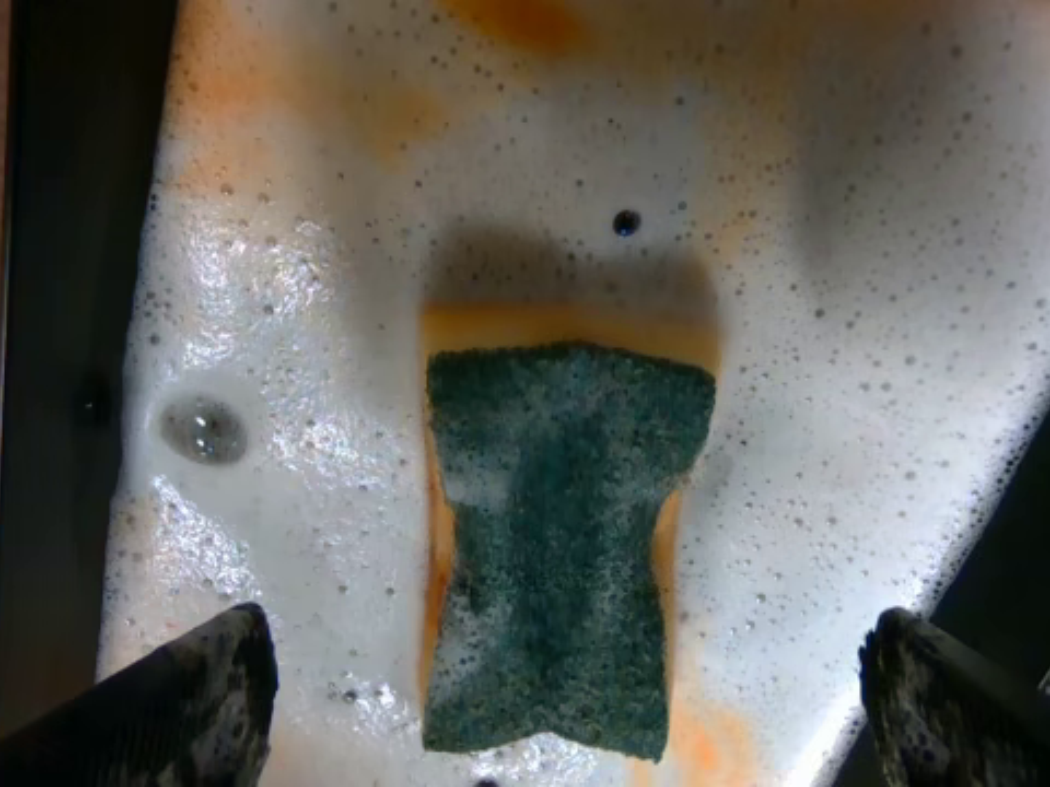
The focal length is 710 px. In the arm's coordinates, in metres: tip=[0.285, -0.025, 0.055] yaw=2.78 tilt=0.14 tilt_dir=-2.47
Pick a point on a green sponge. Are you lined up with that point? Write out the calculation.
Green sponge: pixel (565, 545)
Where the gripper would land: (550, 511)
Gap right in the picture ≈ 0.002 m
Gap up in the picture ≈ -0.007 m
Picture right, in the arm's axes = (cos(yaw), sin(yaw)) = (cos(2.78), sin(2.78)) = (-0.935, 0.354)
Picture up, in the arm's axes = (-sin(yaw), cos(yaw)) = (-0.354, -0.935)
Move = gap right × picture right + gap up × picture up = 0.002 × (-0.935, 0.354) + (-0.007) × (-0.354, -0.935) = (0.001, 0.007) m
New position = tip + move = (0.285, -0.025) + (0.001, 0.007) = (0.286, -0.018) m
Distance to move = √(0.001² + 0.007²) = 0.007 m
Lined up (within 0.02 m)? 0.007 < 0.02, so yes
